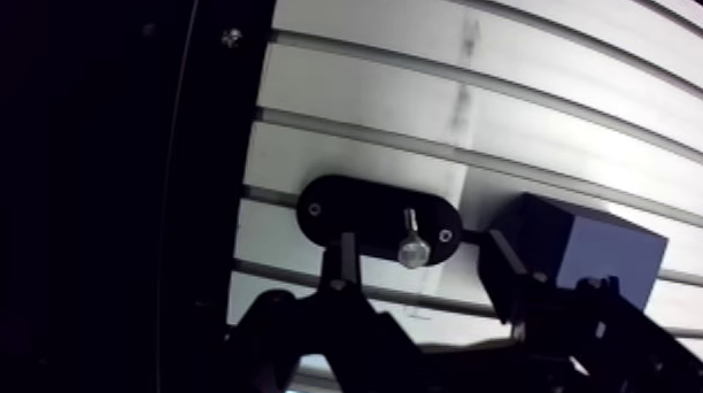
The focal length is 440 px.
Camera distance of the spot at (499, 240)?

16.4cm

Compare the depth of the spot at (666, 218) and the bolt seen at (414, 249); which is closer to the camera?

the bolt seen at (414, 249)

From where this photo was taken, how far away is the spot at (415, 229)?

24.4cm

